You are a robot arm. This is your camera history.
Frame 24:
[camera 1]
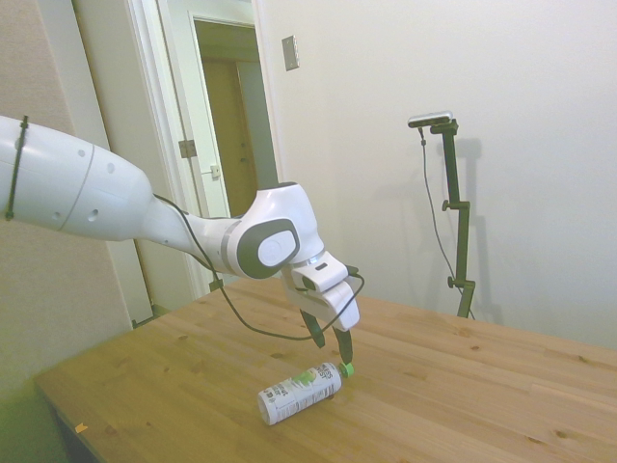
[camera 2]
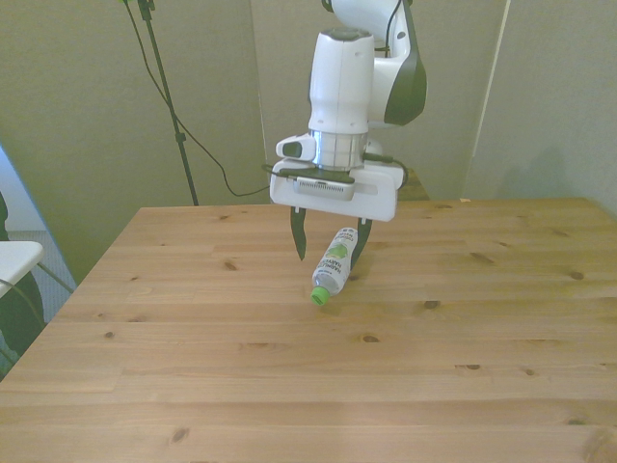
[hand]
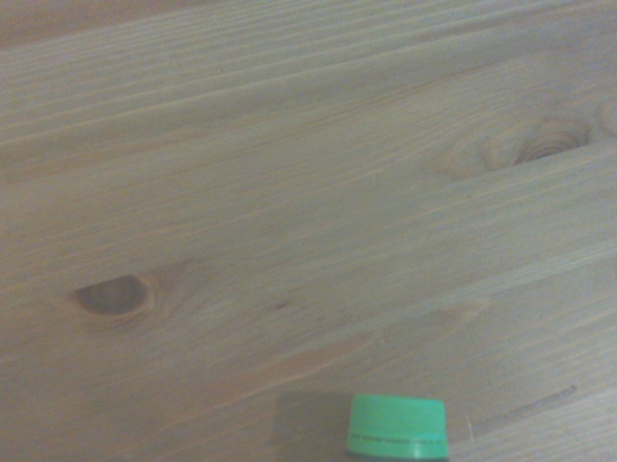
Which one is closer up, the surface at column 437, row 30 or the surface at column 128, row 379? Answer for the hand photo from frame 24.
The surface at column 128, row 379

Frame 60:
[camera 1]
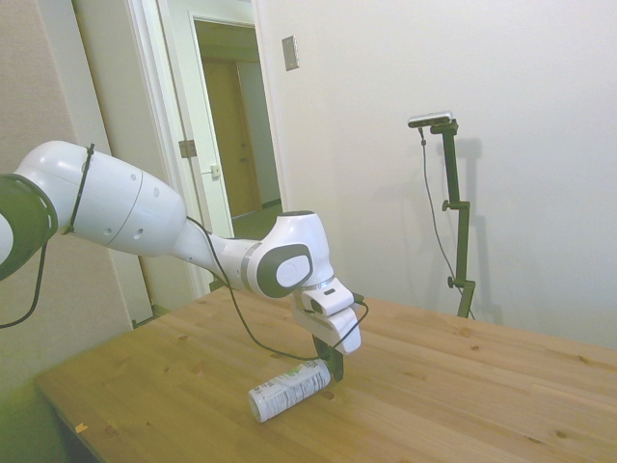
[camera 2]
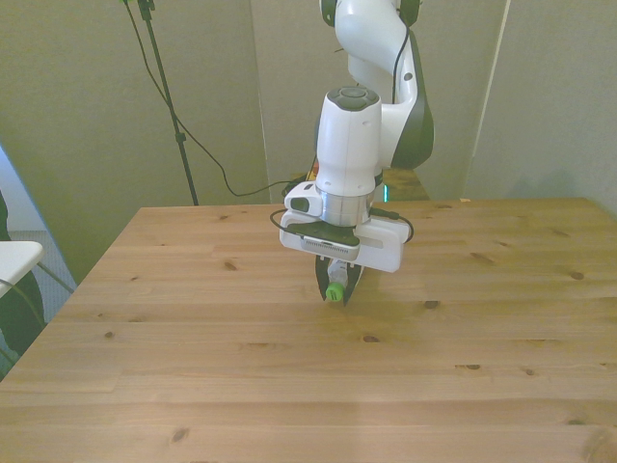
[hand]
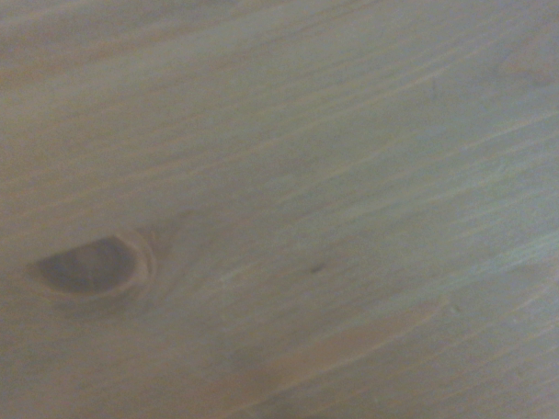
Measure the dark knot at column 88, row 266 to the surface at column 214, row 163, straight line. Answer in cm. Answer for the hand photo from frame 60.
4.6 centimeters

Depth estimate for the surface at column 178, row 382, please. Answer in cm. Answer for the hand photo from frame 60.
15.4 centimeters

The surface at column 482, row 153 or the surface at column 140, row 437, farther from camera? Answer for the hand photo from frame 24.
The surface at column 482, row 153

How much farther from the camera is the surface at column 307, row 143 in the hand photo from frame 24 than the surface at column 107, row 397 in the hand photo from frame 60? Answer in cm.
9.1 centimeters

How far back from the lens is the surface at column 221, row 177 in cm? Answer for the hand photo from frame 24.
23.6 centimeters

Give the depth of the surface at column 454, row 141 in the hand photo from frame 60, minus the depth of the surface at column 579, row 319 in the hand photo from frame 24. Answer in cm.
-6.4 centimeters

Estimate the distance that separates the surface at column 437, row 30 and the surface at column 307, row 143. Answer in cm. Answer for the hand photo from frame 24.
7.8 centimeters

